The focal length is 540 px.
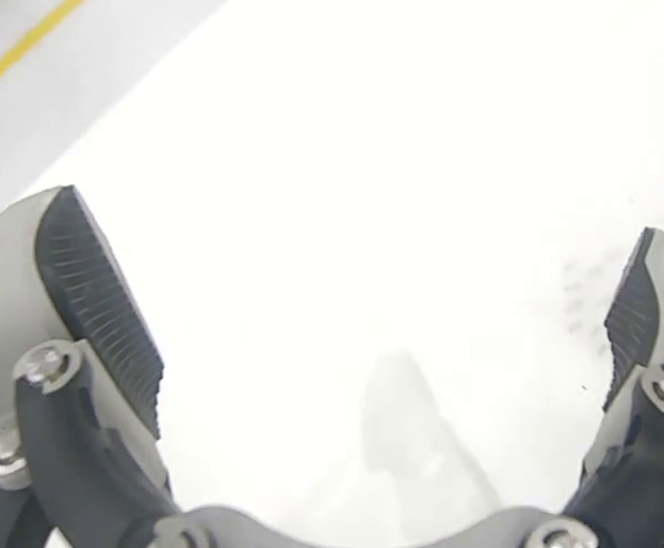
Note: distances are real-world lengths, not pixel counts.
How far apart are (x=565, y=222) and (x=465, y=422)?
0.102 m

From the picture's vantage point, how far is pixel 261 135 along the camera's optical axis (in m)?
0.326

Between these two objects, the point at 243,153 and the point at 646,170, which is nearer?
the point at 646,170

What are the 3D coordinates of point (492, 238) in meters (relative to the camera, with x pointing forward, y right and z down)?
(0.253, 0.078, -0.017)

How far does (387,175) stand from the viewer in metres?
0.285

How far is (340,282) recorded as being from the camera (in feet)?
0.914

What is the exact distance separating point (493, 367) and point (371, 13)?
0.228m

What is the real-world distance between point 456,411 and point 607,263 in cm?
9.4

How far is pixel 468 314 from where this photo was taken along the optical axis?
0.249 meters

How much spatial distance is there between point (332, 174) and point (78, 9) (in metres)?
1.787

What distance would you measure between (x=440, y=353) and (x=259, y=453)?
0.327 ft

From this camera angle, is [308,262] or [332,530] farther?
[308,262]

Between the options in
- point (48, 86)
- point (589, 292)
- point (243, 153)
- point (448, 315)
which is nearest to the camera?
point (589, 292)

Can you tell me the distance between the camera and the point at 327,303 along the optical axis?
10.95 inches

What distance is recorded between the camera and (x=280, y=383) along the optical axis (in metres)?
0.276

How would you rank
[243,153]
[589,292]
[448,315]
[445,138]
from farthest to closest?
[243,153], [445,138], [448,315], [589,292]

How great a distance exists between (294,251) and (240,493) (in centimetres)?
12.1

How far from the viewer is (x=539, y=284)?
0.239 m

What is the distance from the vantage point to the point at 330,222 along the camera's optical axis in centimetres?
29.0

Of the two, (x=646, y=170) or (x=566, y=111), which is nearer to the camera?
(x=646, y=170)

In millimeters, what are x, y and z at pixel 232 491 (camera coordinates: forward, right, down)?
(269, -47, 103)

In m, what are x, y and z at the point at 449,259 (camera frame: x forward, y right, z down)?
(0.259, 0.057, -0.007)

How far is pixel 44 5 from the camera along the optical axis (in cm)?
176.0
